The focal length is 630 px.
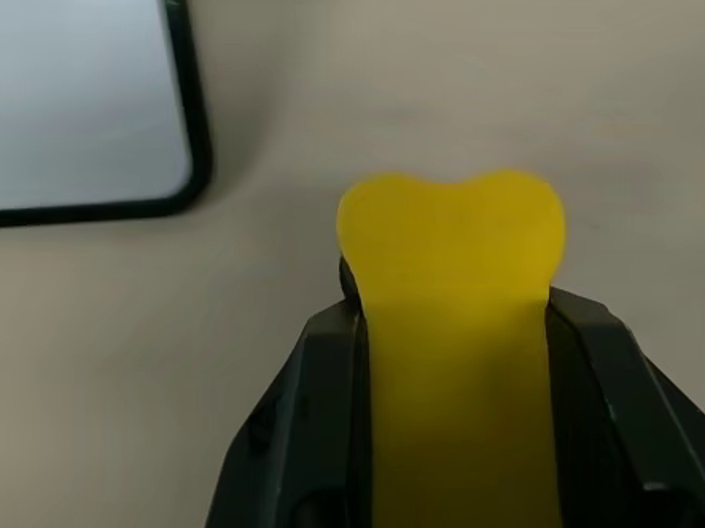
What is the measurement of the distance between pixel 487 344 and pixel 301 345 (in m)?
0.026

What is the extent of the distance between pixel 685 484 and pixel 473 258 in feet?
0.132

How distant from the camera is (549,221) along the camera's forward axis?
0.093m

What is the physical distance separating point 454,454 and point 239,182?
69mm

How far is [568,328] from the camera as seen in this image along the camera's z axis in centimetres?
7.8

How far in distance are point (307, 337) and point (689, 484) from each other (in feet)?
0.146

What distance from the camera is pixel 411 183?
94 millimetres

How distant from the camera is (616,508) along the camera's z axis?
0.063 meters

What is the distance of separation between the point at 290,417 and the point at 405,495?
0.076 feet

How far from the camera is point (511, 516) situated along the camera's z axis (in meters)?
0.079

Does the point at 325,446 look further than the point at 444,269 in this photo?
No

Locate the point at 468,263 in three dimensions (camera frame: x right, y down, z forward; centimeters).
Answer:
(1.7, 0.0, 8.9)

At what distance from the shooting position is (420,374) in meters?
0.084

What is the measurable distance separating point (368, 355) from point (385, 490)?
1.7cm

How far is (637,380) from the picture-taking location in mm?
67

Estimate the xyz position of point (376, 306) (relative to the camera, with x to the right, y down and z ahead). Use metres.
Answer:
(0.003, 0.006, 0.087)

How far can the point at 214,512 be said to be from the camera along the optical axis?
0.203ft

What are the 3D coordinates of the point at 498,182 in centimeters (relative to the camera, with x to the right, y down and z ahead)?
(2.2, -1.3, 9.5)

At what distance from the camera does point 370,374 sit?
8.5 cm
